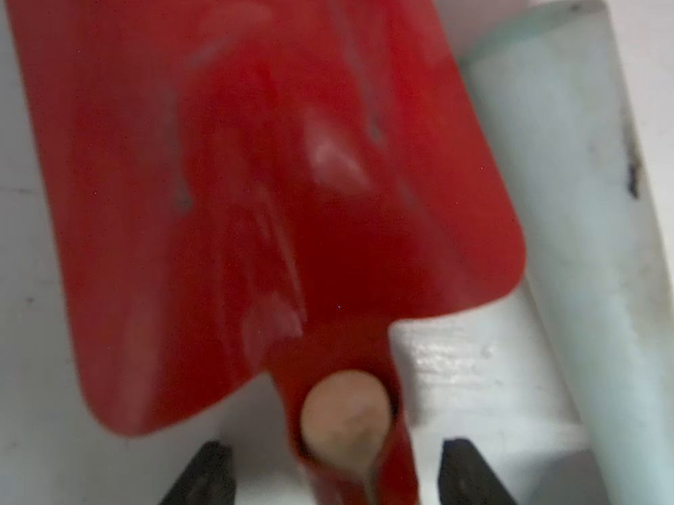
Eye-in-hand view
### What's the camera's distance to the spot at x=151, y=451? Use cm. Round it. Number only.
10

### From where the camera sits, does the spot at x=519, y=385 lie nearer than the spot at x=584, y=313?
No.

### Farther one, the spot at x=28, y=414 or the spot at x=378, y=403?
spot at x=28, y=414

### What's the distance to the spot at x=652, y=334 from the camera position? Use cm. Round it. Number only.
8

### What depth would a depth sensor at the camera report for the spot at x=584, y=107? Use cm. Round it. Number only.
7

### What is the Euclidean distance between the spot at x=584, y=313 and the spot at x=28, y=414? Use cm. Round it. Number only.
10

